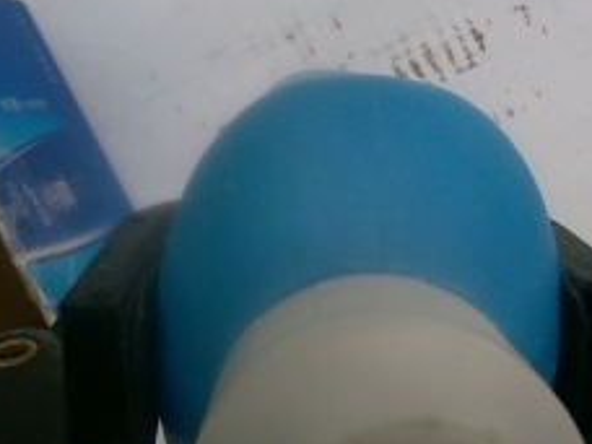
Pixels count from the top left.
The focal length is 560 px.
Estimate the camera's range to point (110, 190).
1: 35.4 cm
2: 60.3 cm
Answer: 1
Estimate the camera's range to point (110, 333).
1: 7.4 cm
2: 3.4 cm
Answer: 1
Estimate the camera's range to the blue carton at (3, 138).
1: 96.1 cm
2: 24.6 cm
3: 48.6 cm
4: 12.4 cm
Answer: 2
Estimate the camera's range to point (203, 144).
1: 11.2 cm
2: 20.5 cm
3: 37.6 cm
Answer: 3
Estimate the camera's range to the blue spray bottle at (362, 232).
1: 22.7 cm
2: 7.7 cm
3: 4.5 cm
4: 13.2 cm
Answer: 2
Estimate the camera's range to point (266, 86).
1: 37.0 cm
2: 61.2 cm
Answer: 1
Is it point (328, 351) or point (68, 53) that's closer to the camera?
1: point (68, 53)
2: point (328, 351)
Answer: 2
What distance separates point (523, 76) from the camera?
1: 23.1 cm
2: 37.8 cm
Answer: 2
